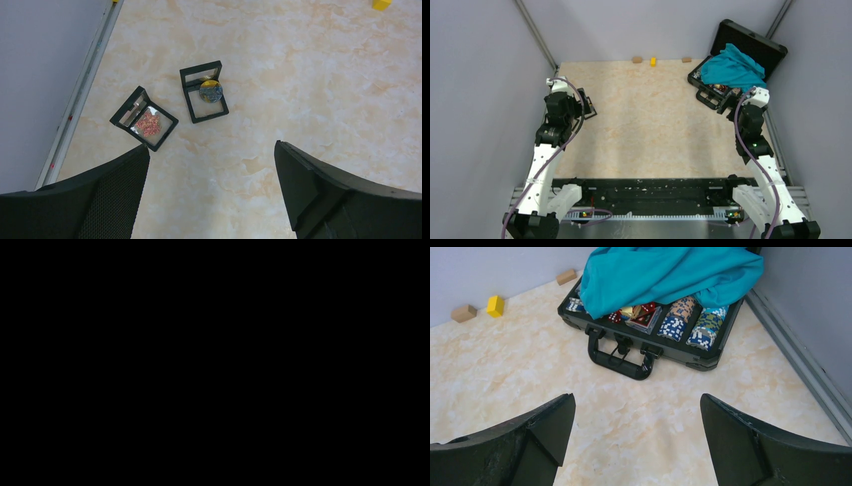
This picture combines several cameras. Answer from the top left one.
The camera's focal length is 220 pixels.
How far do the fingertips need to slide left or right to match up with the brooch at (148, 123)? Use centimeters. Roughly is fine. Left by 12cm
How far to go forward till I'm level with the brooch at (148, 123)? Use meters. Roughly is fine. 0.16m
